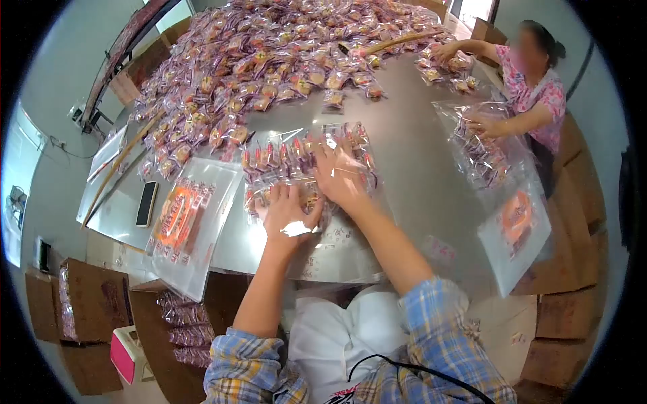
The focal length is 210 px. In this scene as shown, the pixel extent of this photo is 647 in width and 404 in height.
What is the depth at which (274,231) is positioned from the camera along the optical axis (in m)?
0.375

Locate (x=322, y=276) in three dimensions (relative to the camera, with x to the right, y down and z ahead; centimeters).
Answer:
(0.7, 17.1, 44.2)

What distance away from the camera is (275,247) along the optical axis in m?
0.359

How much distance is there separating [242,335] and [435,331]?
0.957ft

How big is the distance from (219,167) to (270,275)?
405mm

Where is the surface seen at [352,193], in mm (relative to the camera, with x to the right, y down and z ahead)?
(62, -12, 384)

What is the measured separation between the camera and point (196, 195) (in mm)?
542

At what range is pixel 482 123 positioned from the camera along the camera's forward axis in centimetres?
49.8

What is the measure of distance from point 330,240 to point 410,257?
0.209m

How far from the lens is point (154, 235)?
495mm

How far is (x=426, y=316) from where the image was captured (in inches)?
8.99

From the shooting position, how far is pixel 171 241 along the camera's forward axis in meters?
0.488

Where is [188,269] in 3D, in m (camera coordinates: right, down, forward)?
(-0.353, 0.188, 0.456)

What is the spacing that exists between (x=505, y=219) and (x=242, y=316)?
71.9 cm

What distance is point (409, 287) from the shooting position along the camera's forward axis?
298 millimetres

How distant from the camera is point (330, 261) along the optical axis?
1.497ft

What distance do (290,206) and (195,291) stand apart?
1.134 feet

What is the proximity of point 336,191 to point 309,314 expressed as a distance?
1.051 ft
